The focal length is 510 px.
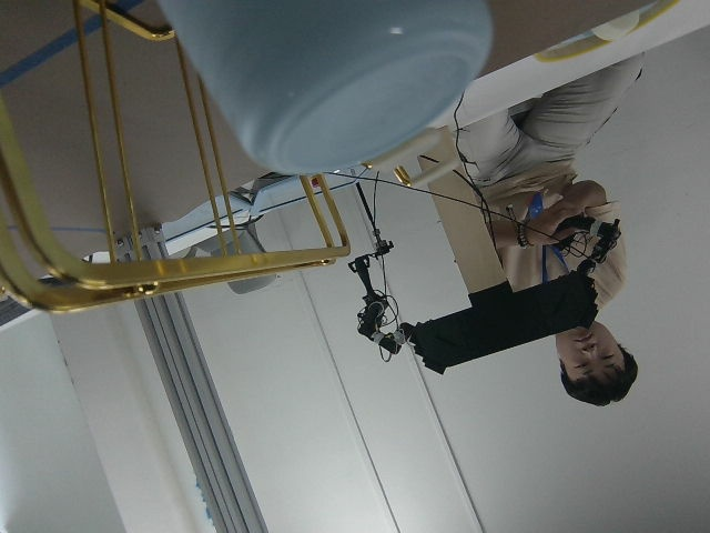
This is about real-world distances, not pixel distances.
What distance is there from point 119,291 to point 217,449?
63.4 cm

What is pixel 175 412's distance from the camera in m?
0.714

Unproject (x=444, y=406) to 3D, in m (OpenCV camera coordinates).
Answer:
(0.440, 0.681, 2.533)

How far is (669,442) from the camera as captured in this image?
2.327 m

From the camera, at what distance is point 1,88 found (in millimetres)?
315

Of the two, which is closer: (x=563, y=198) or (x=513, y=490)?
(x=563, y=198)

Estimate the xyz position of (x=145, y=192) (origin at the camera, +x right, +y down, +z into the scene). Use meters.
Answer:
(-0.237, -0.086, 0.583)

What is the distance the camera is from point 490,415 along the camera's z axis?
2500 millimetres

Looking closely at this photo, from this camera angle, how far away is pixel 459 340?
48.29 inches

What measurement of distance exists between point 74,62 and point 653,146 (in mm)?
2464

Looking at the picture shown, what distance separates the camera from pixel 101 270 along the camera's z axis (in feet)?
0.374

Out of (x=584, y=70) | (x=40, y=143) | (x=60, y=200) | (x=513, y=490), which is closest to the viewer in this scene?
(x=40, y=143)

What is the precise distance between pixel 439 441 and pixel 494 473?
0.297 meters

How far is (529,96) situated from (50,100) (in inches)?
43.68

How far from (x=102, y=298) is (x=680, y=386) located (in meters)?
2.698

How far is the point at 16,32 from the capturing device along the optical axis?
0.273 m

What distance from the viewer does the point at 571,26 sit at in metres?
0.559

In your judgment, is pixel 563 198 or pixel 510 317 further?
pixel 563 198

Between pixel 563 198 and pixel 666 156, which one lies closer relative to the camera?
pixel 563 198

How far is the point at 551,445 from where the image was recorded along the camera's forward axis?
8.046ft

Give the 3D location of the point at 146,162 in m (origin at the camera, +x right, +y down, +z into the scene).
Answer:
(-0.203, -0.103, 0.503)

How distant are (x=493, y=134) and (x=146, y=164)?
3.606 feet

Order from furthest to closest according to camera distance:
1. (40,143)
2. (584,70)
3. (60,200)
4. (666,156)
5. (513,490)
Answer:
(513,490) > (666,156) > (584,70) > (60,200) > (40,143)
